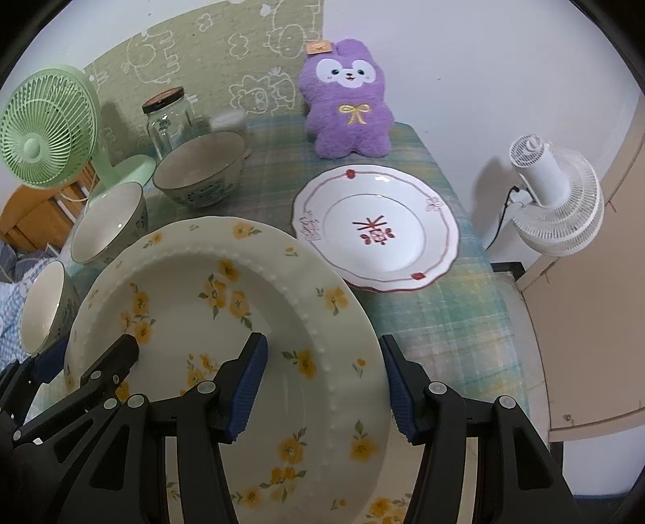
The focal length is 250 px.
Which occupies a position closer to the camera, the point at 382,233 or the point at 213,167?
the point at 382,233

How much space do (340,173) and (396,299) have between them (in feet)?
0.527

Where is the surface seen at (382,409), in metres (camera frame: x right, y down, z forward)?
(0.024, 0.053, 0.086)

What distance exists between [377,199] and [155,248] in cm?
24.7

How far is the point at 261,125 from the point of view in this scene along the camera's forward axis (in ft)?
1.313

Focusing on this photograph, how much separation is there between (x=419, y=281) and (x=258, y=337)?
15.1cm

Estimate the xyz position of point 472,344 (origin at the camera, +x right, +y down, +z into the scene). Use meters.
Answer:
(0.147, 0.067, 0.203)

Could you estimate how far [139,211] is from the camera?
0.714ft

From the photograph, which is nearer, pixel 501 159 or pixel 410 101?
pixel 410 101

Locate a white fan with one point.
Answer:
[553,197]

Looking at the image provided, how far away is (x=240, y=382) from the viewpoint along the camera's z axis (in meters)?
0.078

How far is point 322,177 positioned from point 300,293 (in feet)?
0.668

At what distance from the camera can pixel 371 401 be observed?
0.290ft

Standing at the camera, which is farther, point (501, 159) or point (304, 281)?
point (501, 159)

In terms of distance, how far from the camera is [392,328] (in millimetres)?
216

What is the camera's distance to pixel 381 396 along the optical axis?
0.292 feet

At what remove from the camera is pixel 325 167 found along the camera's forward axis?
334 mm

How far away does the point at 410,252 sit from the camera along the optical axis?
0.821ft
